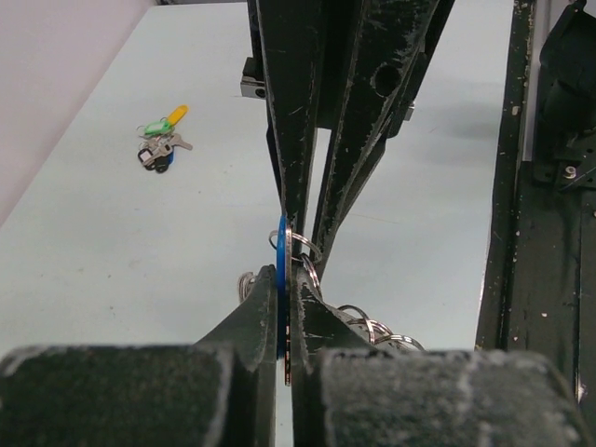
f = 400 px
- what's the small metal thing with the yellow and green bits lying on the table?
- a bunch of keys
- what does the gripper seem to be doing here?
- it seems to be picking up or holding some keys over a white table.
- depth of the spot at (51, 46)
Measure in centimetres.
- 66.8 cm
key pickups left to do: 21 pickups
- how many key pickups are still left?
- there are 21 pickups left.
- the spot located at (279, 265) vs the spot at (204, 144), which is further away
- the spot at (204, 144)
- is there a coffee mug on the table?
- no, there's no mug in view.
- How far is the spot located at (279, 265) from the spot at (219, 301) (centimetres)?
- 37.4 cm
